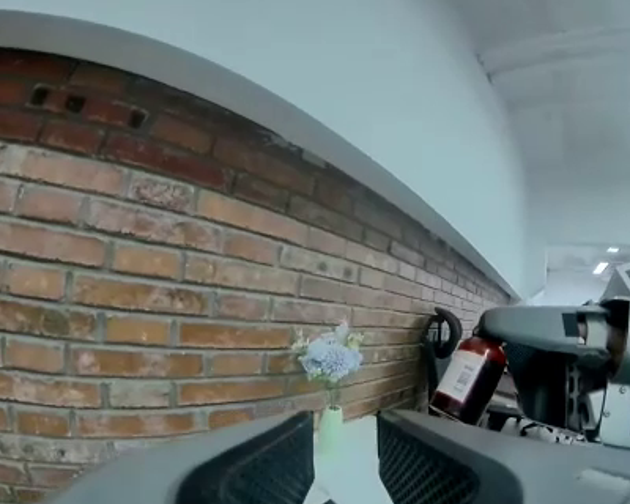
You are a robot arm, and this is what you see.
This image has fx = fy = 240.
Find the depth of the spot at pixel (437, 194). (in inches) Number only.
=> 25.8
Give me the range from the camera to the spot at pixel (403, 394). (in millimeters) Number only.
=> 792
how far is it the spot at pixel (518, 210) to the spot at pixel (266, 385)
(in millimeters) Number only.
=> 2147
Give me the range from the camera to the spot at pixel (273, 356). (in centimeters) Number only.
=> 48.7
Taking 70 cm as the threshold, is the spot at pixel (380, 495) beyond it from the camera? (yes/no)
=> No
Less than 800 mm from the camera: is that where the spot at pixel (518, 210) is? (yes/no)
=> No
